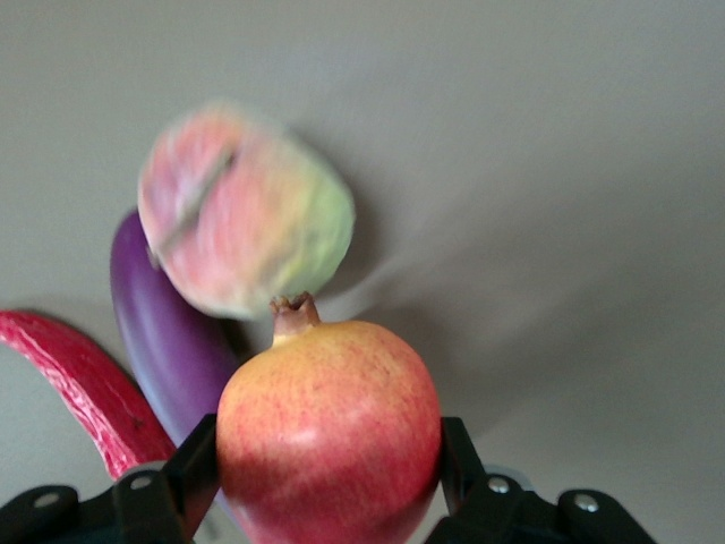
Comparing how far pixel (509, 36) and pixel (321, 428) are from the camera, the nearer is pixel (321, 428).
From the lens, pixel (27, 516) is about 10 centimetres away.
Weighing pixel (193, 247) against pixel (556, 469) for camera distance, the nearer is pixel (193, 247).
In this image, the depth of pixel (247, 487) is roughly 12 centimetres.
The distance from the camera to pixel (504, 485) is 11 centimetres.
